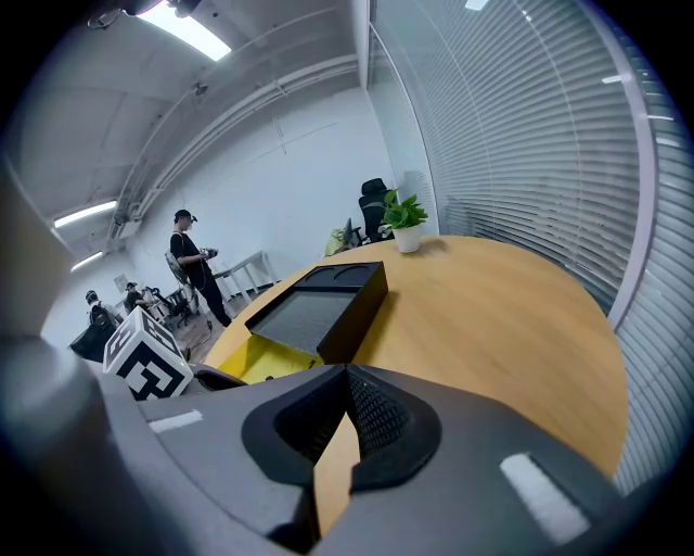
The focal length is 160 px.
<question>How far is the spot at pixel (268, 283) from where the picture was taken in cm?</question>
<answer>300 cm</answer>
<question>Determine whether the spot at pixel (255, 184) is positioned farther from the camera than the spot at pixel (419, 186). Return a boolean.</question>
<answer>true</answer>
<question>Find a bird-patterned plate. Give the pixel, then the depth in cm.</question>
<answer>not in this picture</answer>
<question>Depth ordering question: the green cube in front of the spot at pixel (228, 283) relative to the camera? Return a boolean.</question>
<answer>not visible</answer>
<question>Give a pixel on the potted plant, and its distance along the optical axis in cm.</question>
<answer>(403, 220), 51 cm</answer>
